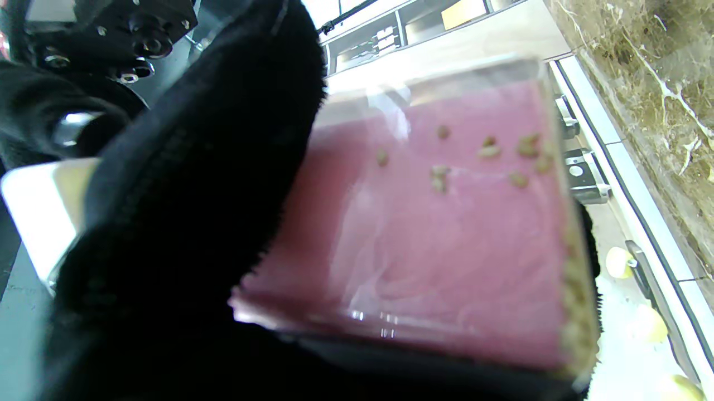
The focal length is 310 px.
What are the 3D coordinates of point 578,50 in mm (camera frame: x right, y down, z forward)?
(435, -311, 605)

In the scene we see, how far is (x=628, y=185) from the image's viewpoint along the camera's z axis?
492 millimetres

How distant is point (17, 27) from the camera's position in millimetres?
139

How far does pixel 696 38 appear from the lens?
253 millimetres

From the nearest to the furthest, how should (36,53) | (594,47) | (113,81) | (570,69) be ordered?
1. (36,53)
2. (113,81)
3. (594,47)
4. (570,69)

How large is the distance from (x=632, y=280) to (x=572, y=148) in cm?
26.3

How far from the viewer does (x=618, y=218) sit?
0.472 metres

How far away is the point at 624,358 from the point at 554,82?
21.43 inches

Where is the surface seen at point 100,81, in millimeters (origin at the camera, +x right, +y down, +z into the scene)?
(-150, -72, 173)

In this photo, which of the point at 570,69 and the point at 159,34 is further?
the point at 570,69

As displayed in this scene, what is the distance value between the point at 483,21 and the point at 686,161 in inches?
25.40

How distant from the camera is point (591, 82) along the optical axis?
587 millimetres

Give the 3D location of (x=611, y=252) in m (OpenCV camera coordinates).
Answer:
(0.367, 0.070, 0.443)

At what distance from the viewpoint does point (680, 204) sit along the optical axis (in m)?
0.382

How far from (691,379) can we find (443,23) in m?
0.896

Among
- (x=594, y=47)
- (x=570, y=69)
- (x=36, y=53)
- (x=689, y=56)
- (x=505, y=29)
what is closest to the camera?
(x=36, y=53)

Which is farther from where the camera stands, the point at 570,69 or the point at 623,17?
the point at 570,69

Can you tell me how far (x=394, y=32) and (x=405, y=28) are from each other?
33 mm

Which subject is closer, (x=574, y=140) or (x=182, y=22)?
(x=182, y=22)

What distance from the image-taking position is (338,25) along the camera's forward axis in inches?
39.72

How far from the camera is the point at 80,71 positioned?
166 millimetres

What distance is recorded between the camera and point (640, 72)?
0.370 m

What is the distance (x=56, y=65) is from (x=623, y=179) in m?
0.688
